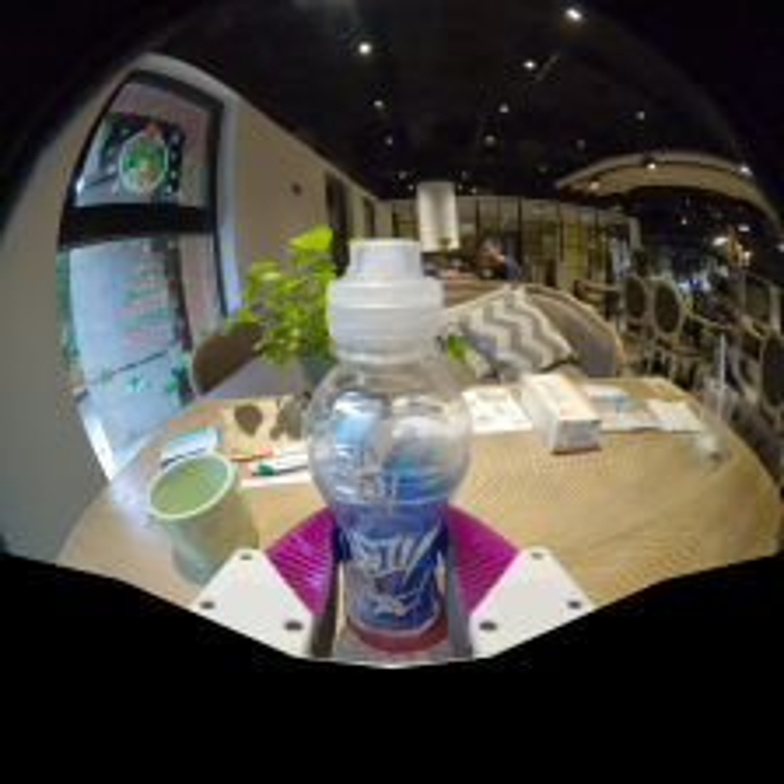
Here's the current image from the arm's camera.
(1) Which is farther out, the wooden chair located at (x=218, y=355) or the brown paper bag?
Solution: the wooden chair
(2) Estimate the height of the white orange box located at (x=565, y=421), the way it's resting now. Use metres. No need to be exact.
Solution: roughly 0.05 metres
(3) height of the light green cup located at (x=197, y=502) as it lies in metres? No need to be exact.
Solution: roughly 0.08 metres
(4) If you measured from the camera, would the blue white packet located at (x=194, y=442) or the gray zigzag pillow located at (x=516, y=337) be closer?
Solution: the blue white packet
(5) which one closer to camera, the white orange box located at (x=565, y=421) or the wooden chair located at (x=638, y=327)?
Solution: the white orange box
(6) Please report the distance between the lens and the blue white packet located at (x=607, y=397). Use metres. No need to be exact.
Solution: roughly 0.44 metres
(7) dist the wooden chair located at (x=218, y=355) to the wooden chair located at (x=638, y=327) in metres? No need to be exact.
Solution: roughly 3.66 metres
